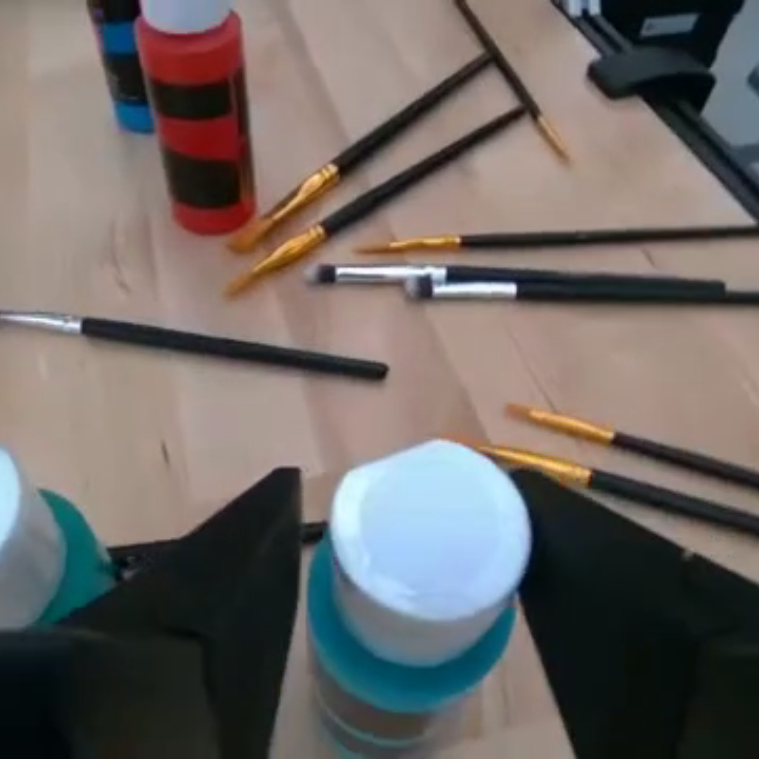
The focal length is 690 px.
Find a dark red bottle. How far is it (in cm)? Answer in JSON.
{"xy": [192, 53], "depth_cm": 20.8}
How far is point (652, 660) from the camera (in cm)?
6.4
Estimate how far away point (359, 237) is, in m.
0.27
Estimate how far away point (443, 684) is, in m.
0.10
